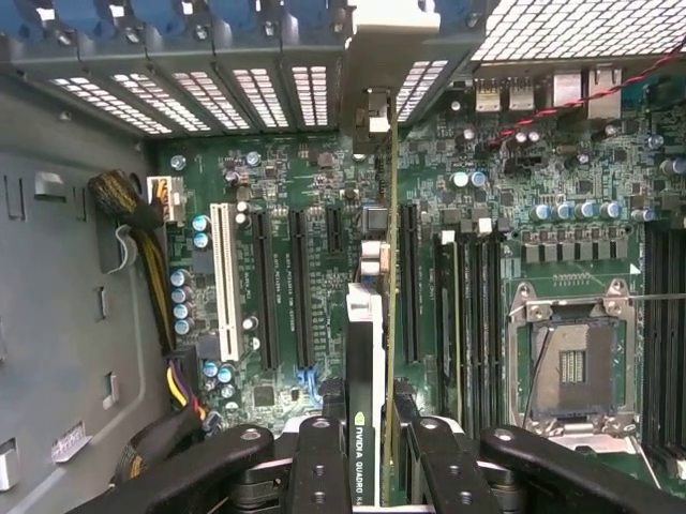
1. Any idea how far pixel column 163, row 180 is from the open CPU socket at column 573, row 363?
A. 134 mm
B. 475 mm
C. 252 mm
C.
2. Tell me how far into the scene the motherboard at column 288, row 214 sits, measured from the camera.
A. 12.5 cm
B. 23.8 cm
B.
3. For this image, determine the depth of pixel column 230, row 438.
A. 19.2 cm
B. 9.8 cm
B.
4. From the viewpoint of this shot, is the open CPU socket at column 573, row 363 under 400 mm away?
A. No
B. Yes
B.
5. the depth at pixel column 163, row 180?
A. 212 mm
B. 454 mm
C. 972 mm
A.
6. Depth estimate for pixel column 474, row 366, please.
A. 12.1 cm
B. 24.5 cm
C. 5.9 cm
B.
